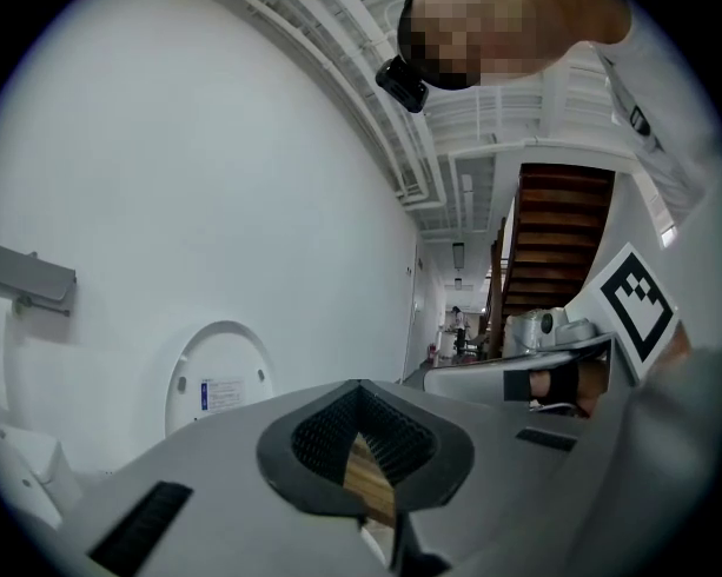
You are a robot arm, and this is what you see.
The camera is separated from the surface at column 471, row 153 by 118.1 centimeters.
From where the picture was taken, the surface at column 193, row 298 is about 41.4 centimeters away.
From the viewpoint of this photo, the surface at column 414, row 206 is 200.4 centimeters away.
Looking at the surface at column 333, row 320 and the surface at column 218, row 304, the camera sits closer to the surface at column 218, row 304.
